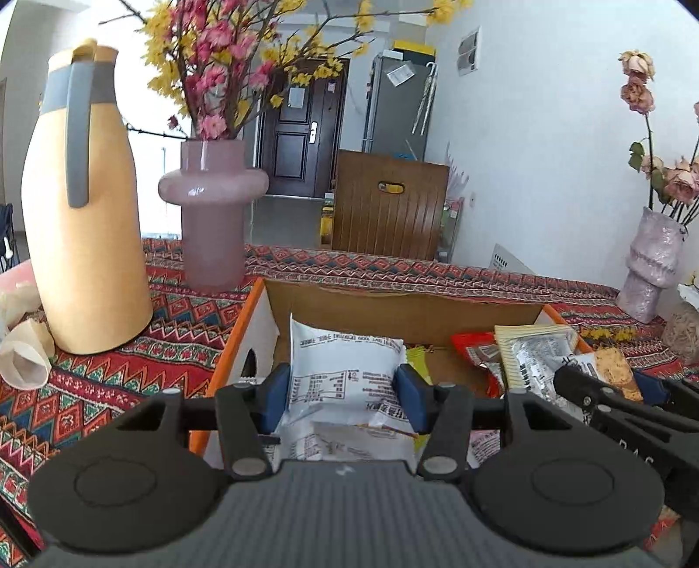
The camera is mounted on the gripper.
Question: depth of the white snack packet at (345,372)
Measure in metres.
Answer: 0.141

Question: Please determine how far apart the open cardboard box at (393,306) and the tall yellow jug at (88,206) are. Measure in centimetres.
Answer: 31.4

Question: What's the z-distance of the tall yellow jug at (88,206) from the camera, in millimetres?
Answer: 212

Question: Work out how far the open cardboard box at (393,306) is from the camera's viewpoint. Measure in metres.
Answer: 0.335

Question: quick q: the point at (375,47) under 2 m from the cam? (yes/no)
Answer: No.

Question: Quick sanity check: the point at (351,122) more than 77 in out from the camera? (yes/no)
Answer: Yes.

